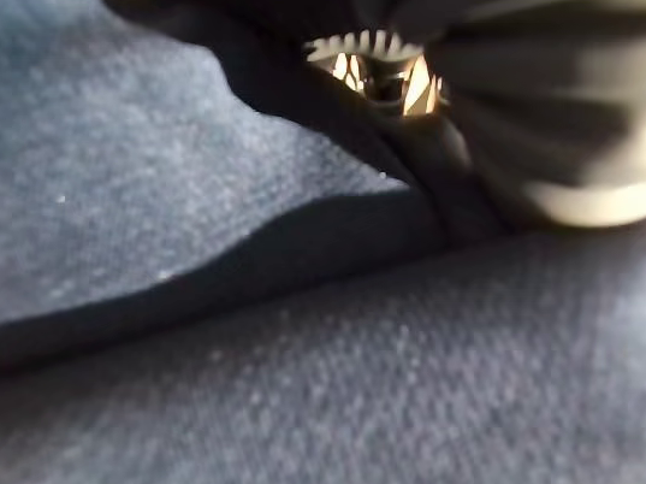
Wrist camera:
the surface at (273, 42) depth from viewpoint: 81 mm.
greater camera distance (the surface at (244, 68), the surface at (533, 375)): The surface at (244, 68).
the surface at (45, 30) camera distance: 65 mm.
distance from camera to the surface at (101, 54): 66 mm.
